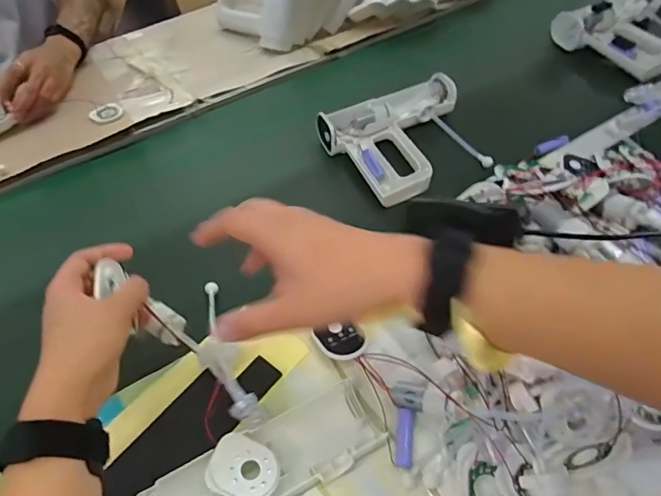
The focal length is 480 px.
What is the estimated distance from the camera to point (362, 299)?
0.813 feet

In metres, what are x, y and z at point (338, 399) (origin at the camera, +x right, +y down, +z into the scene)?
(0.005, 0.146, 0.456)

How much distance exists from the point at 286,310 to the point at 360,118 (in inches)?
20.59

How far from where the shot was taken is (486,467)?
1.309 feet

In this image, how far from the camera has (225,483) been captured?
1.200 ft

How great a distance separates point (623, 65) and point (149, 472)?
35.93 inches

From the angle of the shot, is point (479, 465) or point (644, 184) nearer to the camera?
point (479, 465)

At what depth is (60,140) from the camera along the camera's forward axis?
0.74 m

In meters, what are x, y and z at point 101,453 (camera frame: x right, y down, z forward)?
(-0.147, 0.131, 0.290)

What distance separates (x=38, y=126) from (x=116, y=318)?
62.2 centimetres

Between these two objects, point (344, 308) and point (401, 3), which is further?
point (401, 3)

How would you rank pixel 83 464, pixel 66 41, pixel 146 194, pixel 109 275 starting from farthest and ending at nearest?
1. pixel 66 41
2. pixel 146 194
3. pixel 109 275
4. pixel 83 464

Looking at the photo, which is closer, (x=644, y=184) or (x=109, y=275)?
(x=109, y=275)

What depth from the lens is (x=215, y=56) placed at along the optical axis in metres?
0.94

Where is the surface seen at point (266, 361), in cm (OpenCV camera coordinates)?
(-6.5, 11.3, 46.4)

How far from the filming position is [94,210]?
659 mm

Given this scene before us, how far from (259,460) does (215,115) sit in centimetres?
59.5

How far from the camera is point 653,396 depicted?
25.7 cm

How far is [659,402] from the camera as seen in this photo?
0.842 ft

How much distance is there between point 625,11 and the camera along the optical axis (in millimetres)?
950

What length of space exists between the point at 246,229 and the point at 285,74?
0.67 meters

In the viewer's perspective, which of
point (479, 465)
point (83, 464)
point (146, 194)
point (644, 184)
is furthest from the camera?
point (146, 194)

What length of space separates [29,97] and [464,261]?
806 millimetres
